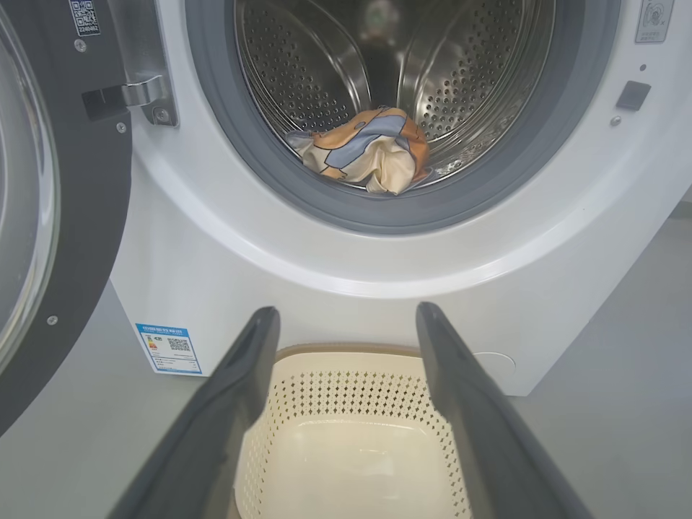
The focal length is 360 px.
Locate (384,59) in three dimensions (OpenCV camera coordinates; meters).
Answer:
(0.060, -0.305, 0.520)

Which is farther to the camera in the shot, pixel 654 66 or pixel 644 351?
pixel 644 351

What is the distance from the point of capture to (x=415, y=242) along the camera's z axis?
365mm

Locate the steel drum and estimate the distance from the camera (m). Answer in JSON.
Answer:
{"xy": [328, 57], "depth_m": 0.515}

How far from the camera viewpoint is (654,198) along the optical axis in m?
0.302

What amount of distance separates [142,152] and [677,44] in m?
0.430

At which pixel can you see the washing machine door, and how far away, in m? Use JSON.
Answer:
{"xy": [86, 237], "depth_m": 0.244}

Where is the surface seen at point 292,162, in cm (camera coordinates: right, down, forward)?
(-5.2, -9.7, 34.9)

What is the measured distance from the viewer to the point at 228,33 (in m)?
0.252

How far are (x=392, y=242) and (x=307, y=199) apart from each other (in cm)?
9.8

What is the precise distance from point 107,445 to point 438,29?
0.723 meters

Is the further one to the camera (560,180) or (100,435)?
(100,435)

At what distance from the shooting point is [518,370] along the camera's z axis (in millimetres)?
479

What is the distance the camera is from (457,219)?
13.41 inches

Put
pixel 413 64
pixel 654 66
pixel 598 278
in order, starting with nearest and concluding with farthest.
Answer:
pixel 654 66 → pixel 598 278 → pixel 413 64

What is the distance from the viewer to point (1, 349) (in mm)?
213

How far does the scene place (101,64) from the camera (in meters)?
0.213

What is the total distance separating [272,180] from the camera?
0.320 m

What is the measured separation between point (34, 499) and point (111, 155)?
0.423 m
